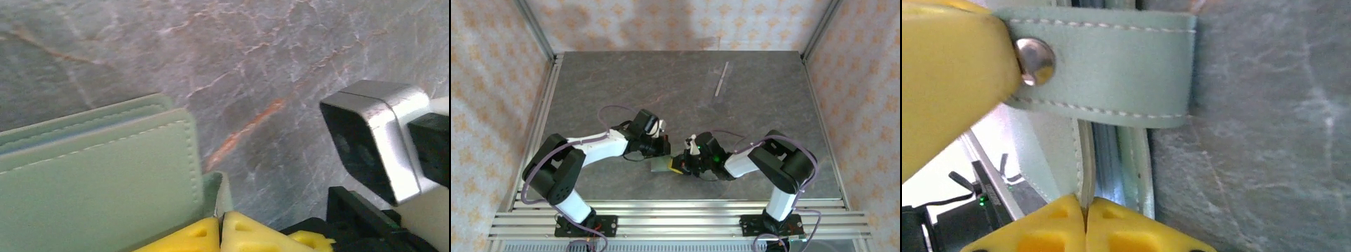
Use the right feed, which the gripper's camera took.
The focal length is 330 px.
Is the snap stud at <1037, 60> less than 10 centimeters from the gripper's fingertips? Yep.
